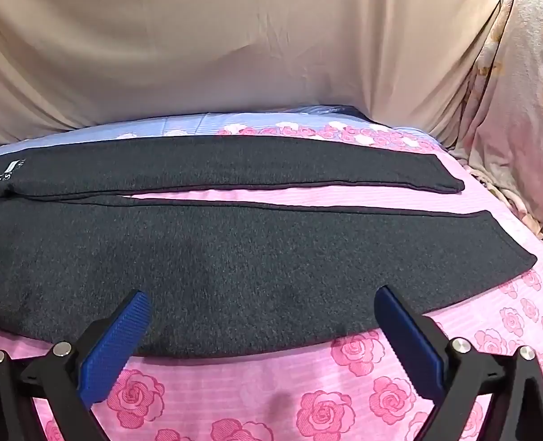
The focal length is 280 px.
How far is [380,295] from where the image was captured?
108 mm

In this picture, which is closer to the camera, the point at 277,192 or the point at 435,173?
the point at 277,192

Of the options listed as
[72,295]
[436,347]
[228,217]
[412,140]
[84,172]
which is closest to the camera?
[436,347]

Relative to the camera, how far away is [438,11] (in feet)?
1.114

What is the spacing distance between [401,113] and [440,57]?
155mm

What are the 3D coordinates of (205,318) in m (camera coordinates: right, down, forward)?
(-0.042, 0.064, 0.169)

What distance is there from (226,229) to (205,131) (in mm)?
252

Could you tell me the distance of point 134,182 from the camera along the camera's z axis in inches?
11.06

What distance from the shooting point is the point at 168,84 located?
40.4cm

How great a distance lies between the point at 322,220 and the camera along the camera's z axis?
262mm

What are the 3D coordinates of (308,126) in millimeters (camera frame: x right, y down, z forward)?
(65, -164, 463)

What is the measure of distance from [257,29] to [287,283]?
1.241 ft

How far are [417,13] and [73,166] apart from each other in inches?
24.19

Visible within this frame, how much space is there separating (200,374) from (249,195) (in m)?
0.190

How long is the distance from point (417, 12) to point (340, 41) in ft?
0.556

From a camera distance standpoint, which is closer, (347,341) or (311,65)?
(347,341)

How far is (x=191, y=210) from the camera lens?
25.8cm

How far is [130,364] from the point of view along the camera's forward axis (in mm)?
139

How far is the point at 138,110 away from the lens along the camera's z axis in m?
0.441

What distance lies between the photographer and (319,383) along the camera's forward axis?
0.145 m

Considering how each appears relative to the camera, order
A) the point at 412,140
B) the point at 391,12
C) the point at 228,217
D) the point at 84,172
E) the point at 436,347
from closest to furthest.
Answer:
the point at 436,347, the point at 228,217, the point at 84,172, the point at 391,12, the point at 412,140

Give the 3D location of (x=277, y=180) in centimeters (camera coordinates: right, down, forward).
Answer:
(0.7, -4.5, 30.8)

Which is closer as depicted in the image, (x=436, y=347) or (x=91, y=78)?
(x=436, y=347)
